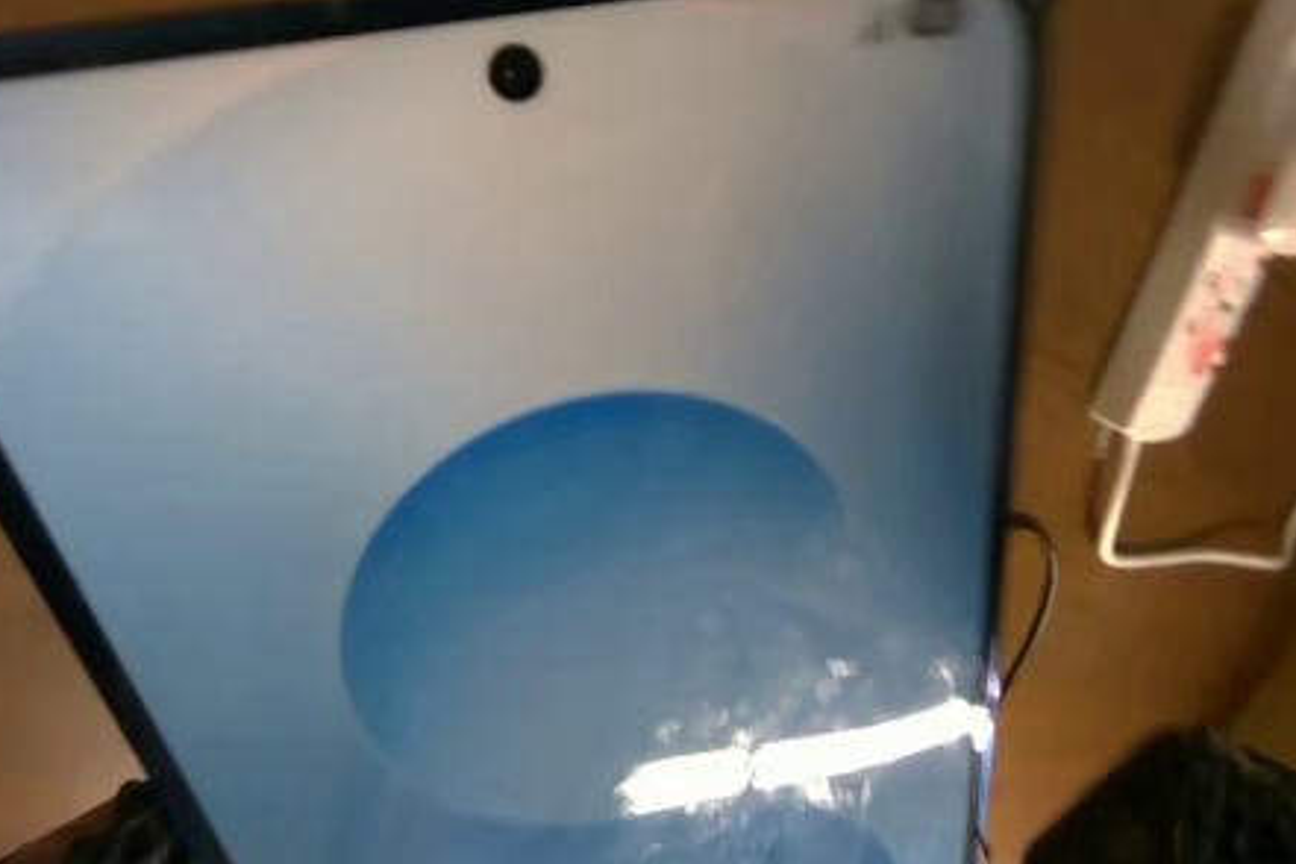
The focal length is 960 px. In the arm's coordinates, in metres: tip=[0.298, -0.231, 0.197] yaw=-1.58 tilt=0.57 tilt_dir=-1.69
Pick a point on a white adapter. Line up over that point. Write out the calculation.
White adapter: pixel (1265, 207)
Spot straight below the gripper: (302, 250)
Gap right in the image ~ 0.360 m
Gap up in the image ~ -0.025 m (measured parallel to the ground, though from here the point appears above the landing spot)
Image right, in the arm's axes = (cos(yaw), sin(yaw)) = (cos(-1.58), sin(-1.58)) = (-0.009, -1.000)
Image up, in the arm's axes = (-sin(yaw), cos(yaw)) = (1.000, -0.009)
Move = gap right * image right + gap up * image up = 0.360 * (-0.009, -1.000) + (-0.025) * (1.000, -0.009) = (-0.028, -0.360) m
Target = tip + move = (0.298, -0.231) + (-0.028, -0.360) = (0.270, -0.591) m
Length of the move = sqrt((-0.028)**2 + (-0.360)**2) = 0.361 m
Lined up before the move (within 0.02 m)? 0.361 >= 0.02, so no
